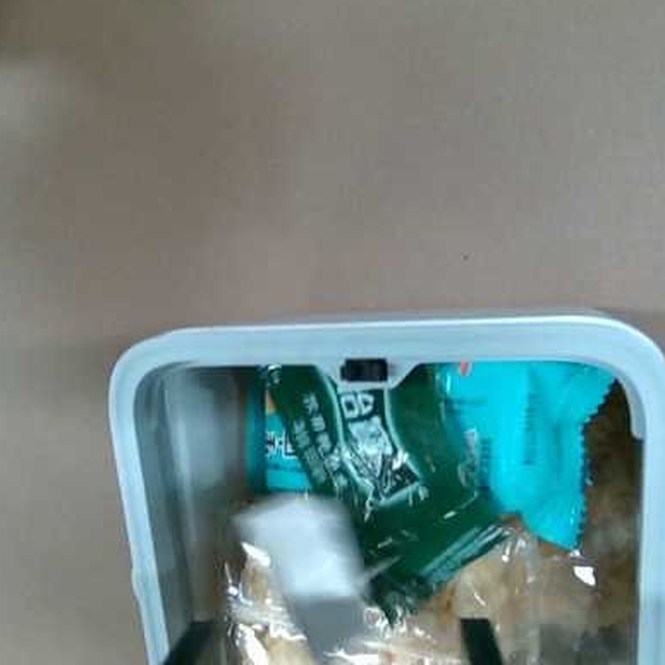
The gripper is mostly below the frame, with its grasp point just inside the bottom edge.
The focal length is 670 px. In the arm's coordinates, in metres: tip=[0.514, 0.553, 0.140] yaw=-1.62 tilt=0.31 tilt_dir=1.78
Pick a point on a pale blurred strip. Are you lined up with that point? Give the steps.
Pale blurred strip: at (301, 567)
Going straight down, the gripper lands at: (378, 588)
Offset right in the image ~ -0.022 m
Offset up in the image ~ 0.005 m
Image right, in the arm's axes = (cos(yaw), sin(yaw)) = (cos(-1.62), sin(-1.62)) = (-0.049, -0.999)
Image up, in the arm's axes = (-sin(yaw), cos(yaw)) = (0.999, -0.049)
Move = offset right * image right + offset up * image up = -0.022 * (-0.049, -0.999) + 0.005 * (0.999, -0.049) = (0.006, 0.022) m
Target = tip + move = (0.514, 0.553) + (0.006, 0.022) = (0.520, 0.575) m
Length of the move = sqrt(0.006**2 + 0.022**2) = 0.023 m
Lined up (within 0.02 m)? 0.023 >= 0.02, so no
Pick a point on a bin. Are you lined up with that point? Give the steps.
Bin: at (650, 507)
Going straight down, the gripper lands at: (378, 588)
Offset right in the image ~ 0.072 m
Offset up in the image ~ 0.036 m
Image right, in the arm's axes = (cos(yaw), sin(yaw)) = (cos(-1.62), sin(-1.62)) = (-0.049, -0.999)
Image up, in the arm's axes = (-sin(yaw), cos(yaw)) = (0.999, -0.049)
Move = offset right * image right + offset up * image up = 0.072 * (-0.049, -0.999) + 0.036 * (0.999, -0.049) = (0.032, -0.074) m
Target = tip + move = (0.514, 0.553) + (0.032, -0.074) = (0.546, 0.479) m
Length of the move = sqrt(0.032**2 + (-0.074)**2) = 0.081 m
Lined up (within 0.02 m)? 0.081 >= 0.02, so no
